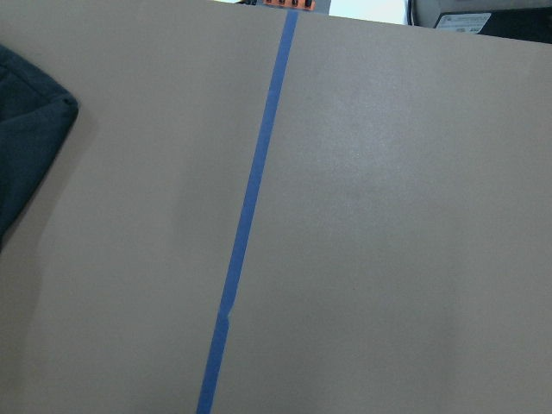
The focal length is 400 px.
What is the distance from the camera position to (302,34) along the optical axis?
35.5cm

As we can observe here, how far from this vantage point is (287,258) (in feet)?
0.992

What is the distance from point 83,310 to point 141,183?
0.106 metres

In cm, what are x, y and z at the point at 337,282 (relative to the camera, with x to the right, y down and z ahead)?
(4.5, 5.7, 29.7)

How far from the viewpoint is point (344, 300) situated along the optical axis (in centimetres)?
29.3

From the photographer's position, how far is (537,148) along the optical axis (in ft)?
1.050

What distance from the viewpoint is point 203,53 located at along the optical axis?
1.159 feet

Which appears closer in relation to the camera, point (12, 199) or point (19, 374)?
point (19, 374)

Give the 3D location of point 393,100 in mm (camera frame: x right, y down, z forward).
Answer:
(98, -88, 335)

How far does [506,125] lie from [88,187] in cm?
34.5

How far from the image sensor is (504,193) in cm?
31.1

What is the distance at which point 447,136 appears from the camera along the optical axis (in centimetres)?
32.5

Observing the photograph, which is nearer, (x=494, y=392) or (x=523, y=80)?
(x=494, y=392)

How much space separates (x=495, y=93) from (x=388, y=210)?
0.457 feet

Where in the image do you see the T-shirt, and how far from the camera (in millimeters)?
(26, 147), 323 millimeters

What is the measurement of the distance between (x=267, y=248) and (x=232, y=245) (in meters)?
0.027

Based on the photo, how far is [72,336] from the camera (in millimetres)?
291
